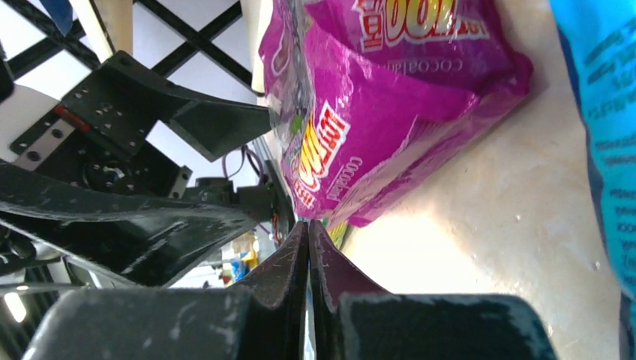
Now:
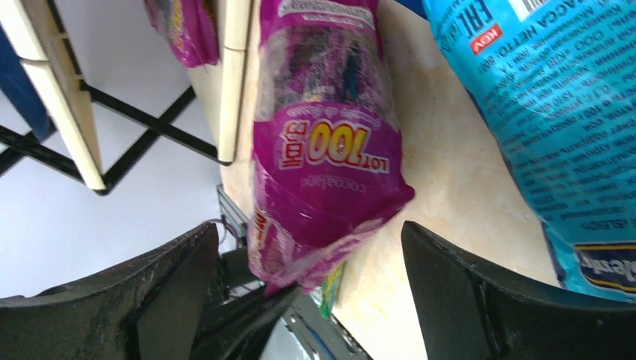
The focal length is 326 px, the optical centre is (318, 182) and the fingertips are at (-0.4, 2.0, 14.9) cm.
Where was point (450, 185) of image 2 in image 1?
[489, 182]
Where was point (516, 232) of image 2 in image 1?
[568, 279]
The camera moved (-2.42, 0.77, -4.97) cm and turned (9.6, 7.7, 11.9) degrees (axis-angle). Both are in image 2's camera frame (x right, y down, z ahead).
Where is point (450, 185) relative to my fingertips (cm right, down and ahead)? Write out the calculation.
Same point in image 1: (489, 182)
Lens distortion: small
Corrected for the turn = (489, 182) rotated by (-9.6, -7.7, -11.9) degrees = (440, 206)
Disparity in y = 206 - 185 = 21 px
Pixels from centre = 206 - 182 = 24 px
Depth = (focal length * move down - pixels from centre * move ahead) / disparity = (326 * 0.77 - 24 * (-4.97)) / 21 = (251.02 - (-119.28)) / 21 = 370.3 / 21 = 17.6 cm
Right of the camera = (x - centre x) * depth / focal length = (450 - 318) * 17.6 / 326 = 7.1 cm
Down from the camera = (y - centre y) * depth / focal length = (185 - 182) * 17.6 / 326 = 0.2 cm
Offset = (right, down, depth) - fingertips = (7.1, 0.2, 17.6) - (-0.4, 2.0, 14.9) = (7.5, -1.8, 2.7) cm
Between the fingers? no
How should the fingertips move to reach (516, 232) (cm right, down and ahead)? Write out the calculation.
Same point in image 1: (568, 279)
Lens distortion: small
Corrected for the turn = (568, 279) rotated by (-9.6, -7.7, -11.9) degrees = (534, 281)
Disparity in y = 281 - 232 = 49 px
Pixels from centre = 281 - 182 = 99 px
Depth = (focal length * move down - pixels from centre * move ahead) / disparity = (326 * 0.77 - 99 * (-4.97)) / 49 = (251.02 - (-492.03)) / 49 = 743.05 / 49 = 15.2 cm
Right of the camera ~ 9.4 cm
Down from the camera ~ 2.4 cm
Offset = (right, down, depth) - fingertips = (9.4, 2.4, 15.2) - (-0.4, 2.0, 14.9) = (9.8, 0.4, 0.3) cm
Between the fingers? no
